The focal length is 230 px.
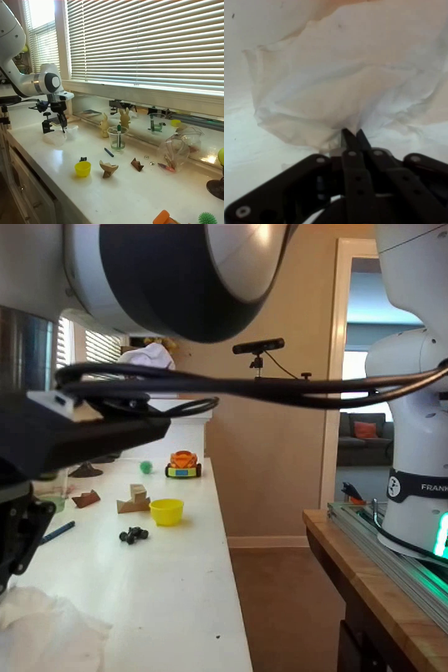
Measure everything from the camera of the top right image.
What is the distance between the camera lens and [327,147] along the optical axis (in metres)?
0.174

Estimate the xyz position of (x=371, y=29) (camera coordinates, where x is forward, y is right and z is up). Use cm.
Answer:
(16.0, 2.4, 5.7)

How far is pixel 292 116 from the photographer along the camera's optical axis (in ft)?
0.552

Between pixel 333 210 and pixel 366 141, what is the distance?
0.066 meters

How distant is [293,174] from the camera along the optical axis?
106 millimetres

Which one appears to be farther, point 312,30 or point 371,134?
point 371,134

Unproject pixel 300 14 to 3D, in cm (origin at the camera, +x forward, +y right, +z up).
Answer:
(16.8, -2.7, 7.2)

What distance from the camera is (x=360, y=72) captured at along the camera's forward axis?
16.3cm

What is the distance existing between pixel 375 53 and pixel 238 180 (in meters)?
0.191

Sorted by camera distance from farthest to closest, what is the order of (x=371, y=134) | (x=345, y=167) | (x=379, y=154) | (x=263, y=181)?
(x=263, y=181) → (x=371, y=134) → (x=379, y=154) → (x=345, y=167)

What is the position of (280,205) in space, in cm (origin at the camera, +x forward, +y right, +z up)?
(8.9, -2.2, -3.7)

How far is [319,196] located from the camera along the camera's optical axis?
0.123 metres

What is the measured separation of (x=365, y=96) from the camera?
0.163 metres

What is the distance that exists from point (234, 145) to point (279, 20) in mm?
126

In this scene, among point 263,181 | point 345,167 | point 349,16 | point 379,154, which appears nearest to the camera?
point 345,167

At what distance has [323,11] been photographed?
17.0cm

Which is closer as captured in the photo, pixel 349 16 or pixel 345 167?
pixel 345 167

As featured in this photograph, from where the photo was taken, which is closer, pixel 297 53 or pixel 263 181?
pixel 297 53

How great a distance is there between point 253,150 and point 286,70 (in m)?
0.104

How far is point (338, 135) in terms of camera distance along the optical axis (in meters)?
0.170

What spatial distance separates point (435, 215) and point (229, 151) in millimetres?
198

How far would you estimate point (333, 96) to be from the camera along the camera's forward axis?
0.164 metres

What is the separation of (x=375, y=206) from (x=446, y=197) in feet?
0.167
